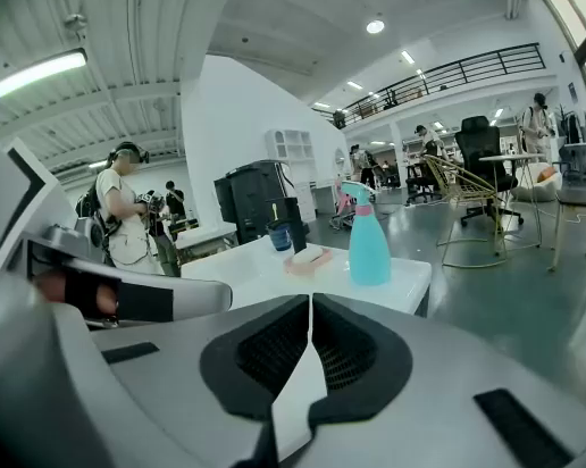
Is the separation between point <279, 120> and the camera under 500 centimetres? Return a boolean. true
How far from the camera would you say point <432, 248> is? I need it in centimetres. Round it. 116 centimetres
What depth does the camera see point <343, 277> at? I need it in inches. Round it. 14 inches
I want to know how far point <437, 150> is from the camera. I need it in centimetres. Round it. 213 centimetres
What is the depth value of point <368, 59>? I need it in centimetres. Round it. 342 centimetres
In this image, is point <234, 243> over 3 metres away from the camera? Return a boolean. false
